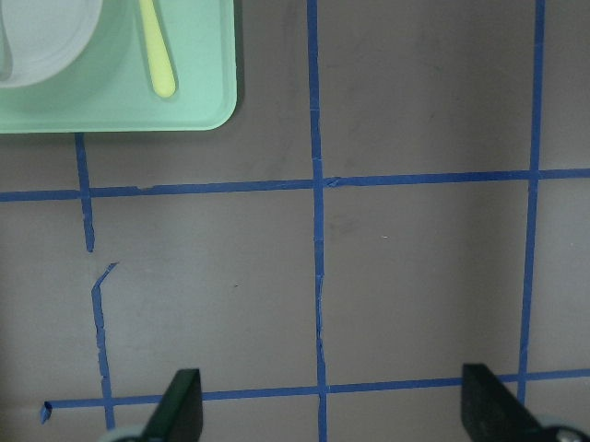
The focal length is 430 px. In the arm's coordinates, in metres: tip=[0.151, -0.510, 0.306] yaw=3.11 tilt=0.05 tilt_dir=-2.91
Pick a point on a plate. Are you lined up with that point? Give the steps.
Plate: pixel (48, 32)
Where the gripper would land: (296, 249)
Offset right in the picture: about -0.238 m
Offset up in the picture: about 0.224 m
Picture right, in the arm's axes = (cos(yaw), sin(yaw)) = (cos(3.11), sin(3.11)) = (-1.000, 0.032)
Picture up, in the arm's axes = (-sin(yaw), cos(yaw)) = (-0.032, -1.000)
Move = offset right * picture right + offset up * picture up = -0.238 * (-1.000, 0.032) + 0.224 * (-0.032, -1.000) = (0.231, -0.232) m
New position = tip + move = (0.151, -0.510) + (0.231, -0.232) = (0.382, -0.742) m
Distance to move = sqrt(0.231^2 + (-0.232)^2) = 0.327 m
Lined up (within 0.02 m)? 0.327 >= 0.02, so no
